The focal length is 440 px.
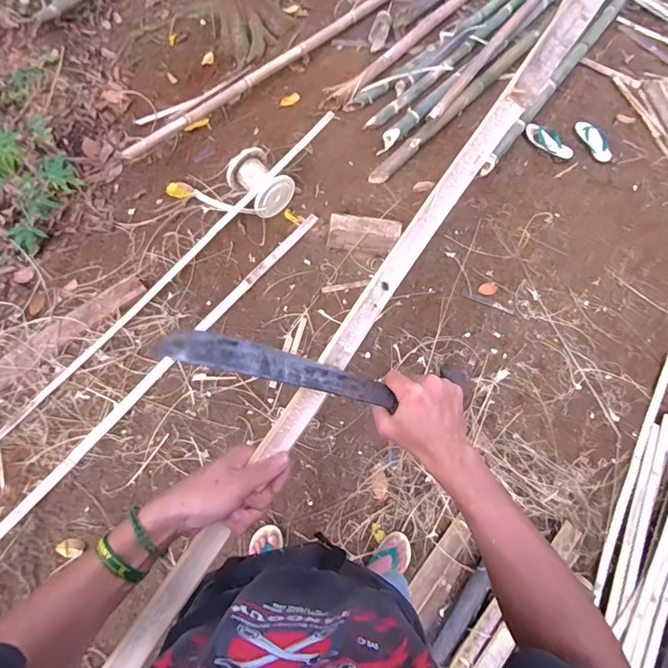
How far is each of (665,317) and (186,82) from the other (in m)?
2.44

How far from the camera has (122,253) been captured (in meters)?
1.78

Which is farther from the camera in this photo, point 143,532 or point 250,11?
point 250,11

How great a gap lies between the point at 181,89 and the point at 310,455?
190.5 cm

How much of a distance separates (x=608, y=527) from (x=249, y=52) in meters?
2.48

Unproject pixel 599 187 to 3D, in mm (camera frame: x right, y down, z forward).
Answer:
(1203, -662, 1993)

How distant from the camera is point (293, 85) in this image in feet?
6.91

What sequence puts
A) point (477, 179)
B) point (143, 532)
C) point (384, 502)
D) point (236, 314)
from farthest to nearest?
point (477, 179)
point (236, 314)
point (384, 502)
point (143, 532)

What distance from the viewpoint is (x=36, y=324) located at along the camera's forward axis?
162.1 cm

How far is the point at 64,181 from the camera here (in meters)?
1.89

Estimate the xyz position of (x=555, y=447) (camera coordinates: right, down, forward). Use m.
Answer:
(0.777, 0.397, 1.543)

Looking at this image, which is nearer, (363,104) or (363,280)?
(363,280)

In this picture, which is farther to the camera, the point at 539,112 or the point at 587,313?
the point at 539,112

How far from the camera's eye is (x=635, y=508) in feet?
4.86

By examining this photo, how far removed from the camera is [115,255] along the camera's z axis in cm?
177.9

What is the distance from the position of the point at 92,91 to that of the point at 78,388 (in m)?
1.54

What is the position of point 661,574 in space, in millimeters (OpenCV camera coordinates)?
(1054, 773, 1415)

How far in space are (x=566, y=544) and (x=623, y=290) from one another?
1055 mm

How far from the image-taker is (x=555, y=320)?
174.4 cm

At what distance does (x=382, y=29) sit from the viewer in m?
2.22

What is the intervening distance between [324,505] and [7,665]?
1.18m

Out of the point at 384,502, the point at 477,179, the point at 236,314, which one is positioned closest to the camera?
the point at 384,502

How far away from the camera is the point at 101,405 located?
5.059 ft
